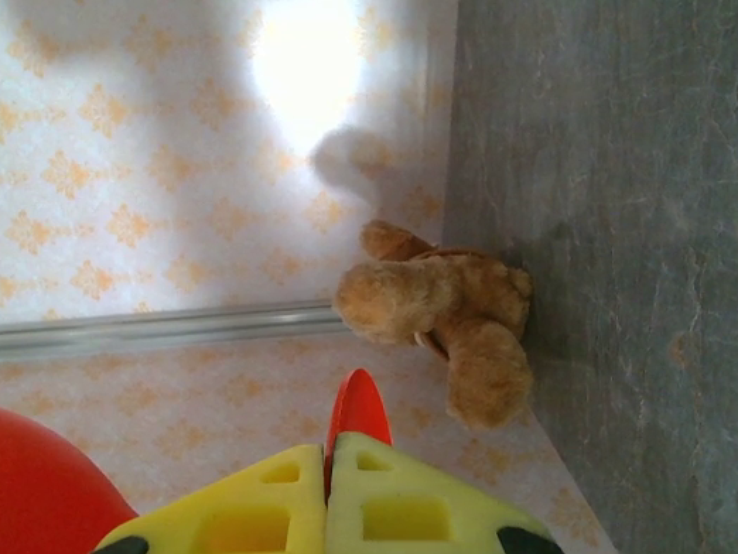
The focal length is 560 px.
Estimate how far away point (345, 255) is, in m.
0.75
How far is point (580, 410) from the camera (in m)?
0.42
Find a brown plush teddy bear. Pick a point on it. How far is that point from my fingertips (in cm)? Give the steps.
Where the fingertips would meet: pixel (338, 464), depth ≈ 9.4 cm
Brown plush teddy bear: pixel (453, 300), depth ≈ 45.5 cm
Ahead = object depth - fingertip depth = 45.5 - 9.4 = 36.1 cm
Right of the fingertips ≈ 9.9 cm
Down from the fingertips ≈ -0.1 cm
Straight-line distance = √(ahead² + right² + down²) = √(36.1² + 9.9² + (-0.1)²) = 37.4 cm
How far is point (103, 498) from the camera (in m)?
0.13
